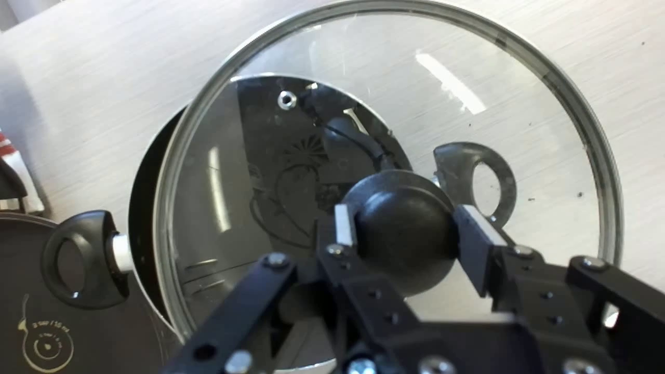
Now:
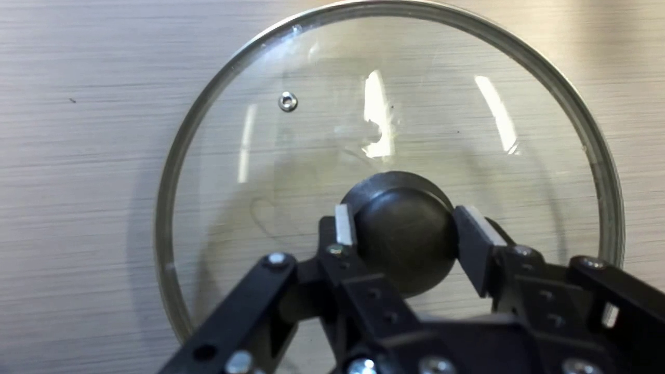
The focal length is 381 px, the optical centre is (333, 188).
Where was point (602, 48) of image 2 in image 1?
out of view
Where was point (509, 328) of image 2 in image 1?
on the gripper
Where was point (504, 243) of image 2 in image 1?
on the gripper
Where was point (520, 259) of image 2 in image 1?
on the gripper
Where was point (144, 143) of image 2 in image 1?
out of view
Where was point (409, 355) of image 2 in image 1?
on the gripper
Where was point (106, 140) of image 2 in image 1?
out of view
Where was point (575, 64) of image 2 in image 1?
out of view
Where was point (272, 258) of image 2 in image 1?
on the gripper
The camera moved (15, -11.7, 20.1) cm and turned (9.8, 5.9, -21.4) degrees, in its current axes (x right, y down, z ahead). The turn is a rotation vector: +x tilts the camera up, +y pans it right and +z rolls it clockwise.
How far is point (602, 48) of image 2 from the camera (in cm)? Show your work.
Match in image 1: out of view, so can't triangulate
Depth ≈ 25.8 cm
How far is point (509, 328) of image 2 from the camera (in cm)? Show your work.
Match in image 1: it moves with the camera, so can't triangulate
Depth ≈ 9.5 cm
